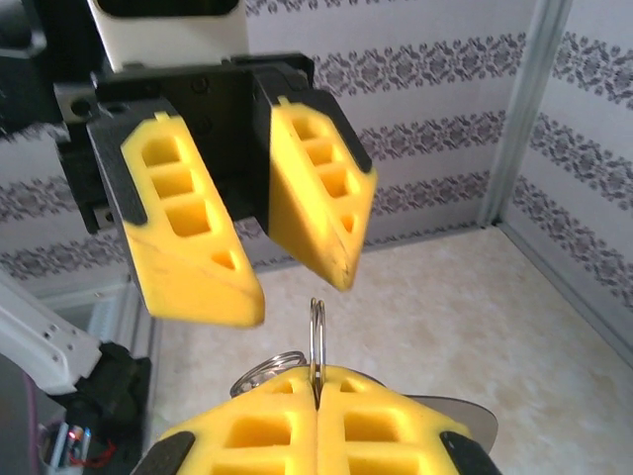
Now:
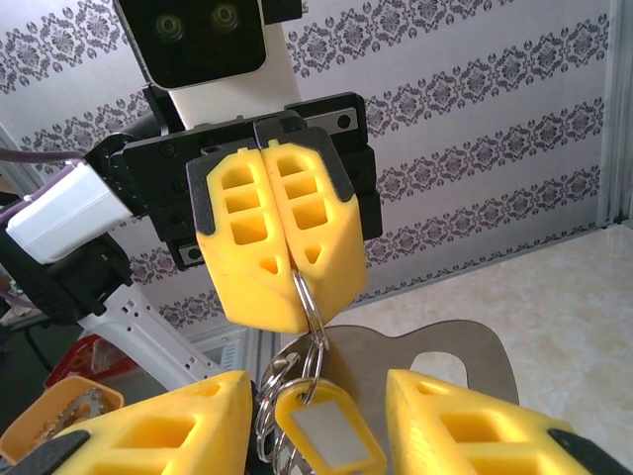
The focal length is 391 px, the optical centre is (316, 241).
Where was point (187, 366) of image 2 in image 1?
[46, 336]
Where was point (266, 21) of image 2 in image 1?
moved
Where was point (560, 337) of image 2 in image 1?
[434, 325]
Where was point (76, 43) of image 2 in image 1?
out of view
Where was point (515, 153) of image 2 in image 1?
[425, 147]
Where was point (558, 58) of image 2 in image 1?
[479, 64]
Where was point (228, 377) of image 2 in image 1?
on the gripper
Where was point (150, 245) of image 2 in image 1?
[10, 178]
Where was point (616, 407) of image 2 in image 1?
[468, 390]
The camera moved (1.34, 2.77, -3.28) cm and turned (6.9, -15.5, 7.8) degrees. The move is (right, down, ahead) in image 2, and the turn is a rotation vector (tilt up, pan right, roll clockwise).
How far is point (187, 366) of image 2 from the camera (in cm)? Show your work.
Same point in image 1: (46, 336)
Lens distortion: small
With the camera's turn undone = (46, 336) rotated by (-6.9, 15.5, -7.8) degrees = (189, 398)
Disparity in y = 398 - 366 = 32 px
Pixels from centre = 398 - 241 = 157 px
Depth = (focal length * move down - pixels from centre * move ahead) / disparity = (391 * 2.77 - 157 * (-3.28)) / 32 = (1083.07 - (-514.96)) / 32 = 1598.03 / 32 = 49.9 cm
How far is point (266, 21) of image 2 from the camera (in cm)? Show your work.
Same point in image 1: it moved, so can't triangulate
Depth: about 13.8 cm
